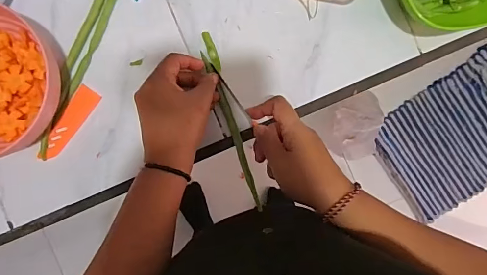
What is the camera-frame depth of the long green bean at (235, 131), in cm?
42.2
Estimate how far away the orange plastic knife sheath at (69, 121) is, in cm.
41.3
